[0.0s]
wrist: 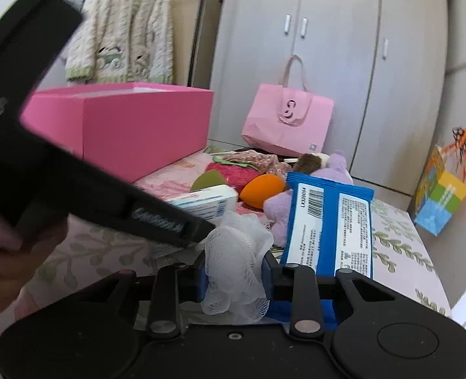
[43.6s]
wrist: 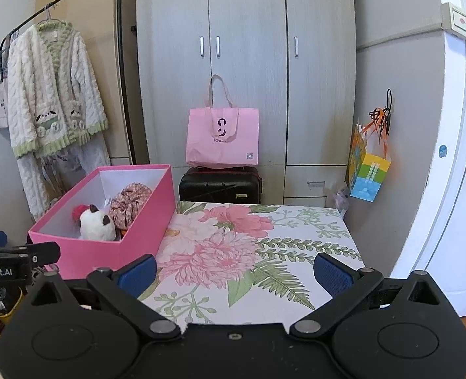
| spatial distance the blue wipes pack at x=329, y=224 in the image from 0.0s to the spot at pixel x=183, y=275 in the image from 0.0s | 0.118 m |
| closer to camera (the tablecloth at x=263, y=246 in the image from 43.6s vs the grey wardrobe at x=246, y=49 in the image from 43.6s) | the tablecloth |
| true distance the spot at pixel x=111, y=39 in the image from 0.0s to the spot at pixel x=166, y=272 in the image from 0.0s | 1.112 m |
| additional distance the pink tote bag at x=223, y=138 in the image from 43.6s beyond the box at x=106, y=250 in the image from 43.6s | 0.738 m |
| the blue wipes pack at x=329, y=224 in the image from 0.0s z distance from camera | 0.168 m |
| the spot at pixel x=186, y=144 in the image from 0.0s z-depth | 0.383 m |
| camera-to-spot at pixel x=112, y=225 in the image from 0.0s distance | 0.085 m |
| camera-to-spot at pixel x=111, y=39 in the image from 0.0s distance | 0.813 m |
